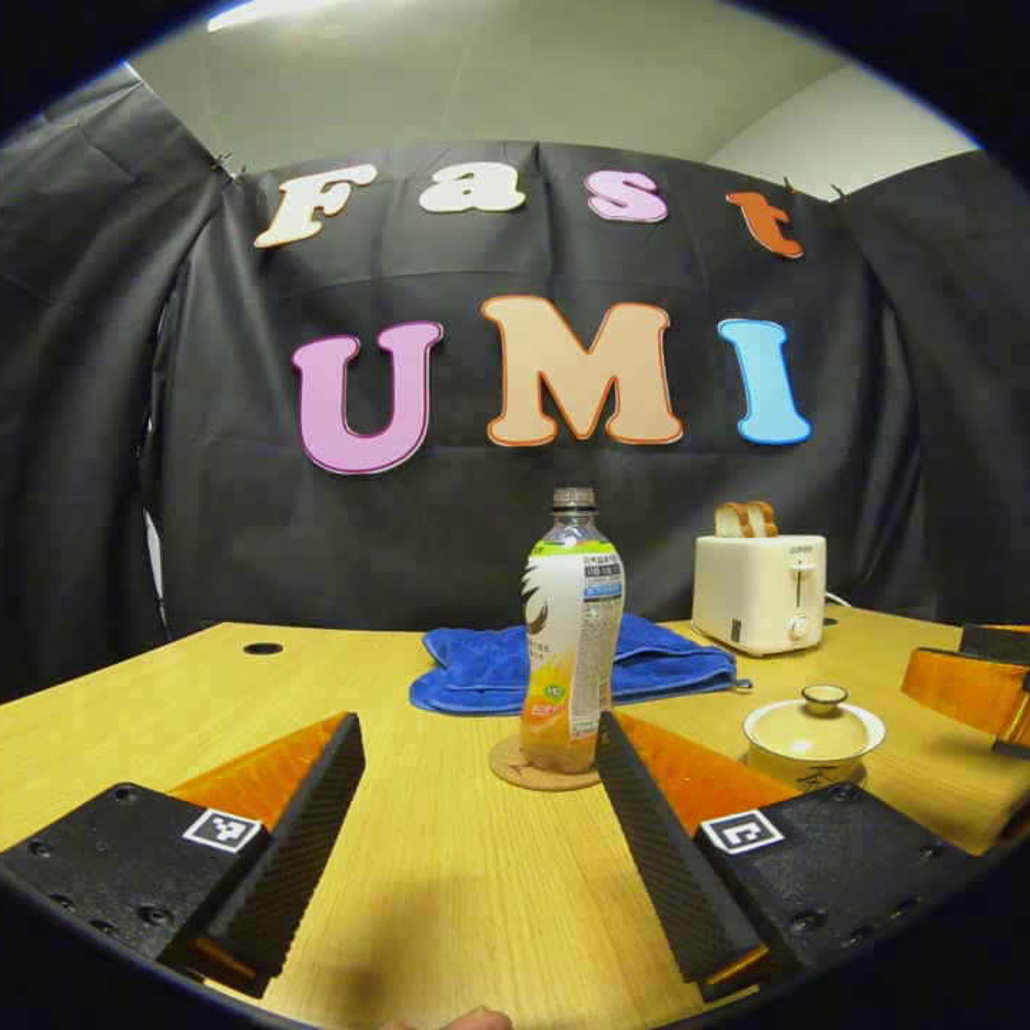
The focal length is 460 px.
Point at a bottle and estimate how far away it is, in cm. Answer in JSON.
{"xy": [572, 630], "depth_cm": 24.8}
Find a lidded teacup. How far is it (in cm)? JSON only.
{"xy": [811, 730], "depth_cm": 19.8}
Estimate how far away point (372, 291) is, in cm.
73.4
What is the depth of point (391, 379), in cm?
74.1
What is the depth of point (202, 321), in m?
0.694
